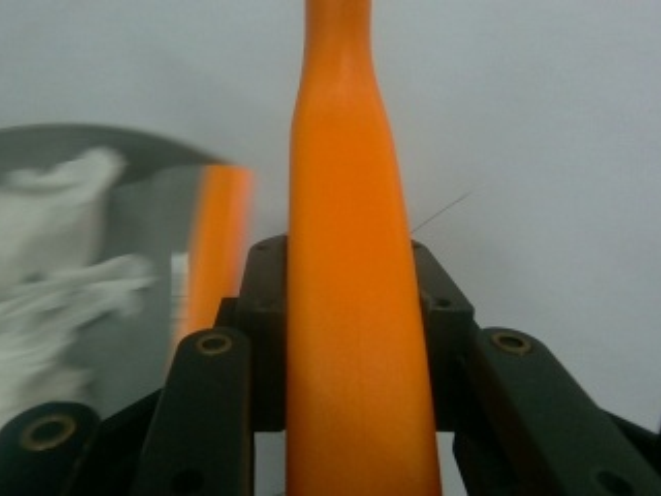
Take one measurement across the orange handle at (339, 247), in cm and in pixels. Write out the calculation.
Real size ≈ 2.2 cm
Edge pixels: (290, 247), (410, 247)
Size in pixels = 410 − 290 = 120 px
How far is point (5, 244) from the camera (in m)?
0.163
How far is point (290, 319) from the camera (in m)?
0.079
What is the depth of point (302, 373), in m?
0.073
